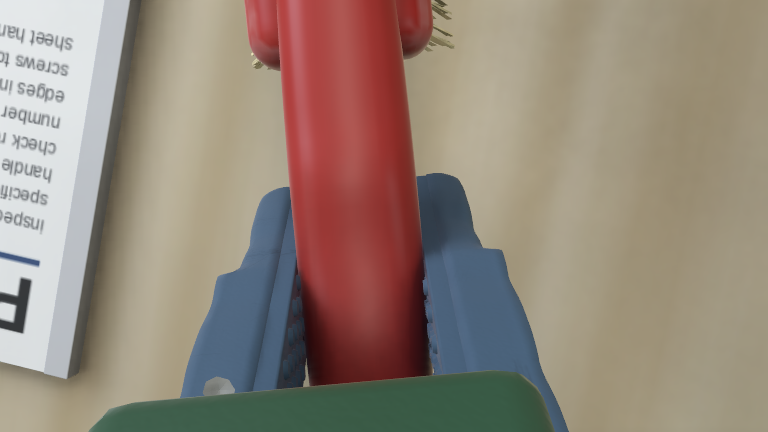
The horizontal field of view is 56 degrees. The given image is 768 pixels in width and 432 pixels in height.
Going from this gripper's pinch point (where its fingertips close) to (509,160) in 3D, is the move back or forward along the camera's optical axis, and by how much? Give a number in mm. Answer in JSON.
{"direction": "forward", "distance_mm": 72}

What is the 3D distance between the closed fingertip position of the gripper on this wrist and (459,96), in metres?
0.087

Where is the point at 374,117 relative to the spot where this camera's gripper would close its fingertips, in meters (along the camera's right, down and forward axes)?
(0.003, -0.016, -0.042)

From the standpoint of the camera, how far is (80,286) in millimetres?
252

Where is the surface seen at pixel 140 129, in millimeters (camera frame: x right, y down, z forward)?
(-85, -30, 253)

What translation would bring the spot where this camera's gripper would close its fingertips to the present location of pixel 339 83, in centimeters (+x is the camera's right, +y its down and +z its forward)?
(-0.3, -2.2, -4.3)

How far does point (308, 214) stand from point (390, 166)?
0.017 meters

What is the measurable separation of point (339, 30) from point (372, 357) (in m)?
0.057

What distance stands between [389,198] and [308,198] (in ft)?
0.046

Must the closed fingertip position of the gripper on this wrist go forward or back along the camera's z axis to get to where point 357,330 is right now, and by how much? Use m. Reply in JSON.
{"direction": "back", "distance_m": 0.044}

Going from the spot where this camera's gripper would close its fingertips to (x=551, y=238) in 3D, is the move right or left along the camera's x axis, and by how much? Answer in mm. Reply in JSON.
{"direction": "right", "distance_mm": 60}

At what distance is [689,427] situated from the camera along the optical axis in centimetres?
24.1

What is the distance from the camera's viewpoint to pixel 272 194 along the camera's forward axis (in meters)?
0.161

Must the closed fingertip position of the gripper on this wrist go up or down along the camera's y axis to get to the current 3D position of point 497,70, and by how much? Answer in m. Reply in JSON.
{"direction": "up", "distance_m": 0.047}

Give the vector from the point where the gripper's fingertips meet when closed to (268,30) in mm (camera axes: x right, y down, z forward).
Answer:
(-17, -34, -34)

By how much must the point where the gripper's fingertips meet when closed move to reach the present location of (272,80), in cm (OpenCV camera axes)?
(-3.3, -4.5, 7.8)

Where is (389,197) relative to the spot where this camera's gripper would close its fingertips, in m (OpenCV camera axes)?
(0.006, -0.003, -0.042)

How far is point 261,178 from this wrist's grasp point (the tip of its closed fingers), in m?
0.090

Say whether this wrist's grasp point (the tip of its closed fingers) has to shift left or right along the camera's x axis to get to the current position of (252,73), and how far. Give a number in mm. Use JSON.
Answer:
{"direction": "left", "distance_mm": 40}

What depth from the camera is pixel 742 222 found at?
234 mm
